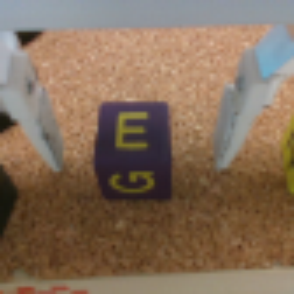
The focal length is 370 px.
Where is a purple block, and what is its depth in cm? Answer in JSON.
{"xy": [134, 152], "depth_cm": 16.2}
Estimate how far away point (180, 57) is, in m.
0.243
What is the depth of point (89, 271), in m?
0.166
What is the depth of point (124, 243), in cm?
17.2
